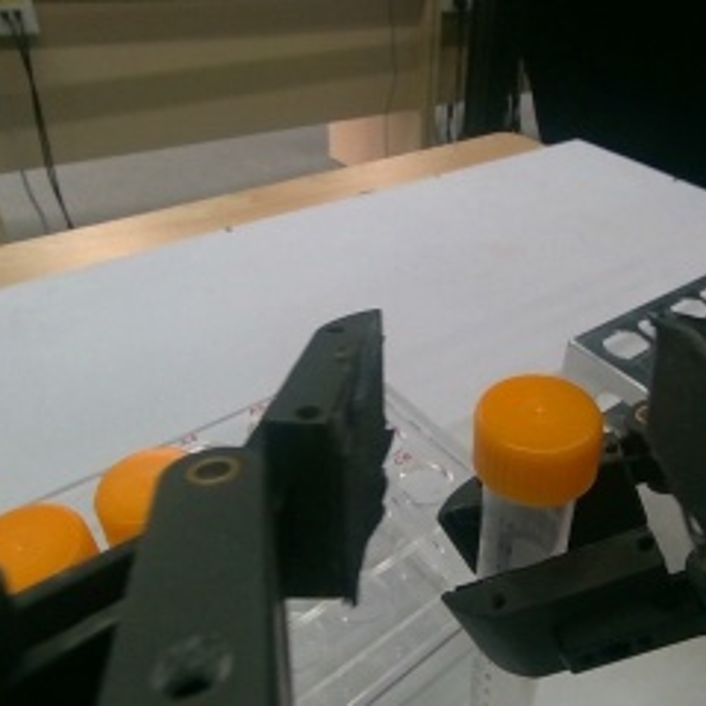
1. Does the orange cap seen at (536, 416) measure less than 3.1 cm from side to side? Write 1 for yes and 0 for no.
1
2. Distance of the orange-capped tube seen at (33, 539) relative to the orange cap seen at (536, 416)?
0.091 m
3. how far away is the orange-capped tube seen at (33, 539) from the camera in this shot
0.112 m
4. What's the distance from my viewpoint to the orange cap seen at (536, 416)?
0.104 m
